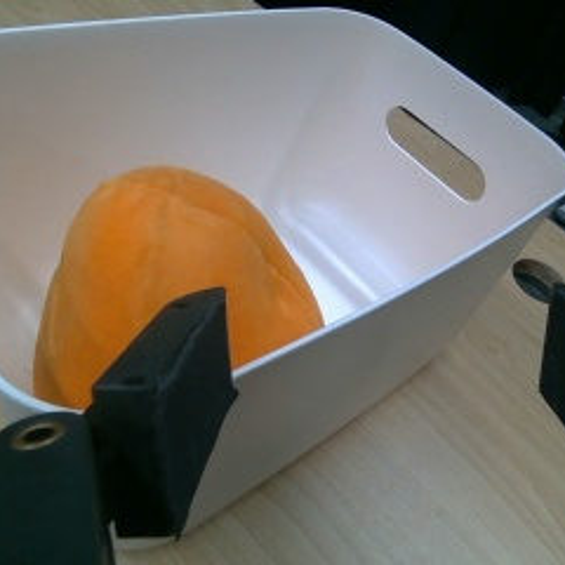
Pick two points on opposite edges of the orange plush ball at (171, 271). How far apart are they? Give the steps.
True size ≈ 8.2 cm
Opposite edges: (45, 306), (281, 242)
Size in pixels = √((281 − 45)² + (306 − 242)²) = 245 px
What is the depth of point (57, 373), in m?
0.152
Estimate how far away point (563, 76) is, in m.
1.971
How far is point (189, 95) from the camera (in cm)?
27.4
